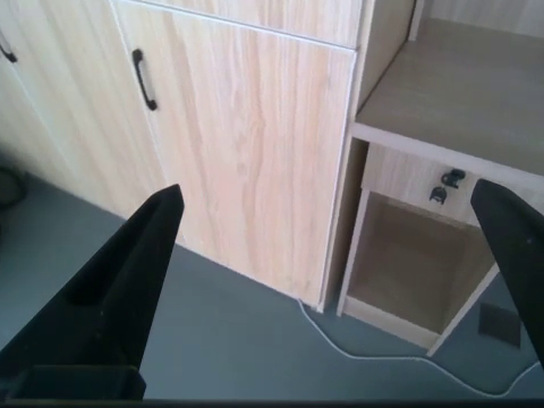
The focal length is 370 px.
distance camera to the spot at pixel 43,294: 120.1 cm
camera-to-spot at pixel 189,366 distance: 103.0 cm
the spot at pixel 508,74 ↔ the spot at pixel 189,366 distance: 103.0 cm
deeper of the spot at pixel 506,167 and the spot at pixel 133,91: the spot at pixel 133,91
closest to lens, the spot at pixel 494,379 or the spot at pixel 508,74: the spot at pixel 508,74
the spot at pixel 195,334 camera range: 108.5 cm
